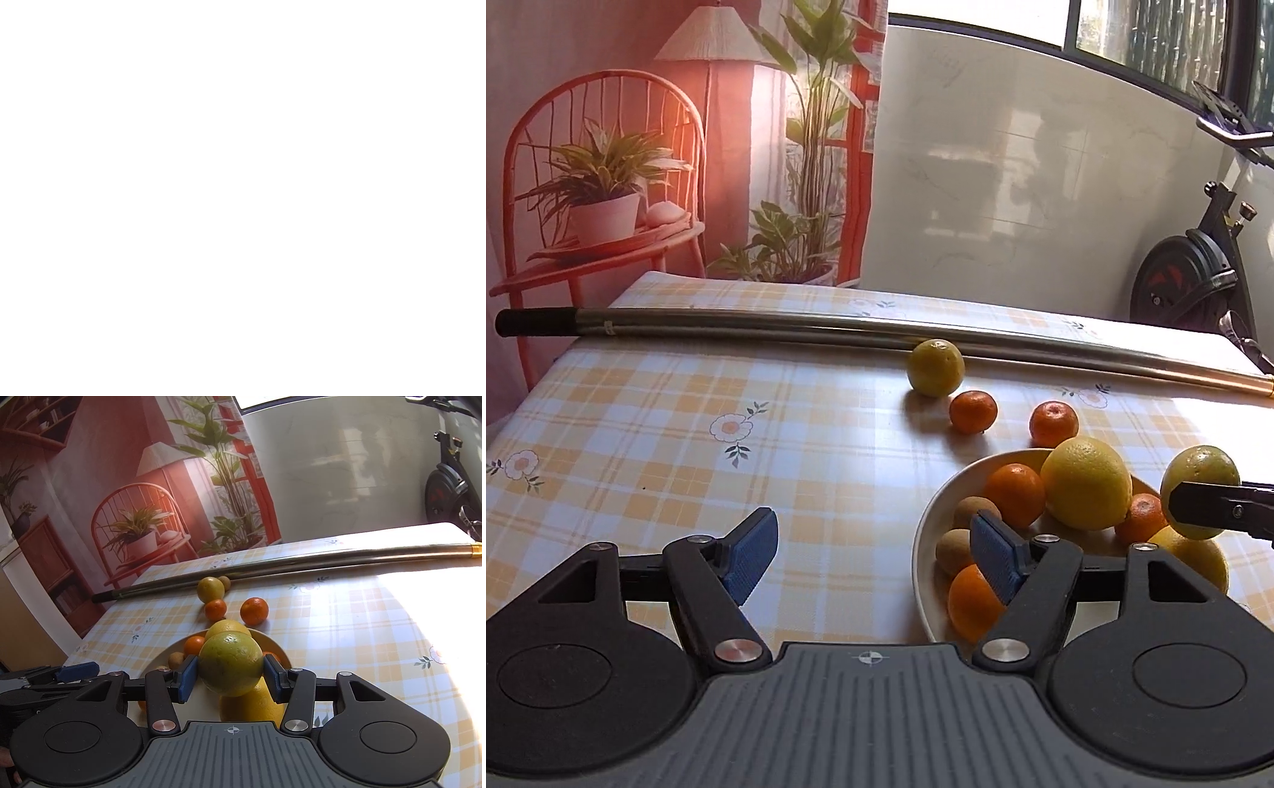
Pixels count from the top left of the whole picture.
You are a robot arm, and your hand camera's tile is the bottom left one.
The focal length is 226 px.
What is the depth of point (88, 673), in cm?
21.8
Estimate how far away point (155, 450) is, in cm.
76.9
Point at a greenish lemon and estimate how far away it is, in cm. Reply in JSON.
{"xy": [230, 665], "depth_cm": 12.4}
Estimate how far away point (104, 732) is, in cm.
4.8
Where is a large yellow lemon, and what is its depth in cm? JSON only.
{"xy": [252, 707], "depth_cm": 13.9}
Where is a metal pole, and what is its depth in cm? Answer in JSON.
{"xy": [301, 563], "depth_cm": 35.7}
